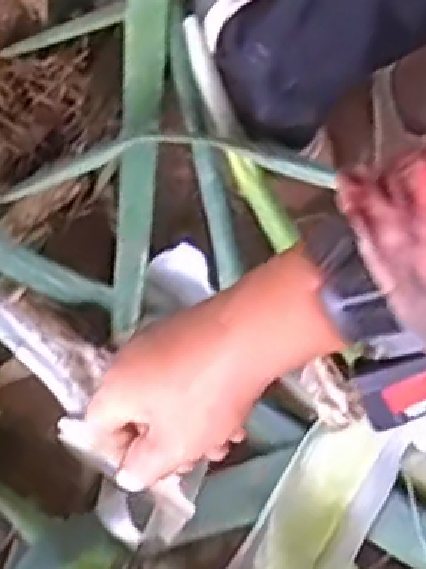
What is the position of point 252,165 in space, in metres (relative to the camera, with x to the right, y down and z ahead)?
(0.030, -0.092, 0.713)

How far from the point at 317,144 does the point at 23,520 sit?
36.1cm

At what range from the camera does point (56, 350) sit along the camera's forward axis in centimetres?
67.4

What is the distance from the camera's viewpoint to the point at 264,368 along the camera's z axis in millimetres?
405

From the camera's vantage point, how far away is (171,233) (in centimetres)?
76.0

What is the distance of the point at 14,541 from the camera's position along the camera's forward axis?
0.641 m

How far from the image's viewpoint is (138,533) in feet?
2.035

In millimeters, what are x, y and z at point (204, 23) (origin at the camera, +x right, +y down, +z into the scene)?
(-6, -210, 729)

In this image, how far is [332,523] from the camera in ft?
2.117

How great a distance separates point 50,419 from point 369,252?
373mm

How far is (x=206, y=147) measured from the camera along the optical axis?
2.319ft

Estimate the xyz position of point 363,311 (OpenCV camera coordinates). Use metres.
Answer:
(0.059, 0.010, 0.377)

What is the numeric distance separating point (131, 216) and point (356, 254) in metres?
0.367

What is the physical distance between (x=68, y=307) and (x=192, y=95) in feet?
0.635

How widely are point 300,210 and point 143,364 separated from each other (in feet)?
1.159

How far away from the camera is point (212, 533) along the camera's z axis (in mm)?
640

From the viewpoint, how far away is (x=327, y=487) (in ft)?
2.145
